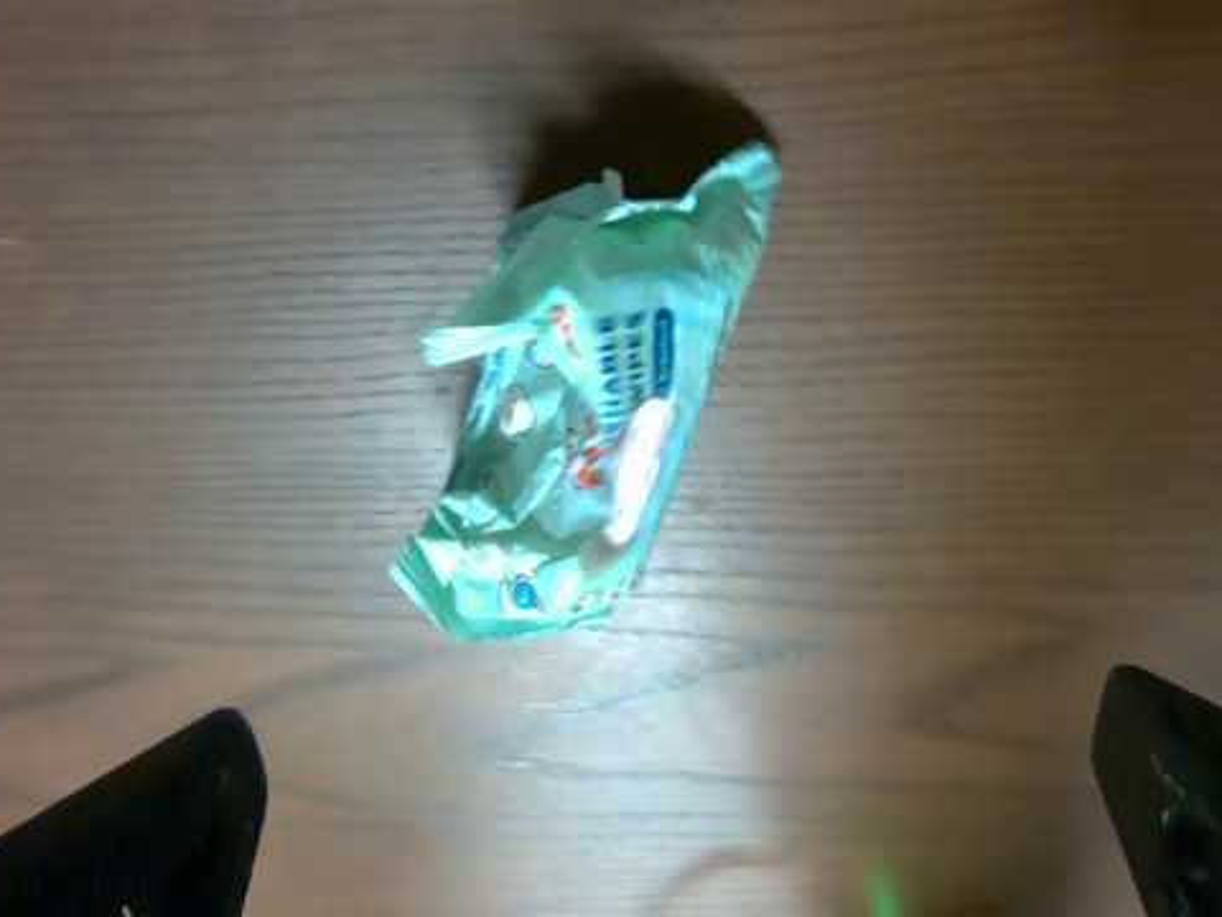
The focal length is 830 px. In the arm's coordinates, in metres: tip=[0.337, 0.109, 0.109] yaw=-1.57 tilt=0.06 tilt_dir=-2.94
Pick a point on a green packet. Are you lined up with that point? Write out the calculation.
Green packet: at (599, 319)
Going straight down, the gripper lands at: (649, 449)
Offset right in the picture ≈ -0.009 m
Offset up in the picture ≈ 0.027 m
Picture right, in the arm's axes = (cos(yaw), sin(yaw)) = (cos(-1.57), sin(-1.57)) = (0.001, -1.000)
Picture up, in the arm's axes = (-sin(yaw), cos(yaw)) = (1.000, 0.001)
Move = offset right × picture right + offset up × picture up = -0.009 × (0.001, -1.000) + 0.027 × (1.000, 0.001) = (0.027, 0.009) m
Goal = tip + move = (0.337, 0.109) + (0.027, 0.009) = (0.364, 0.118) m
Length of the move = √(0.027² + 0.009²) = 0.028 m
Lined up (within 0.02 m)? 0.028 ≥ 0.02, so no
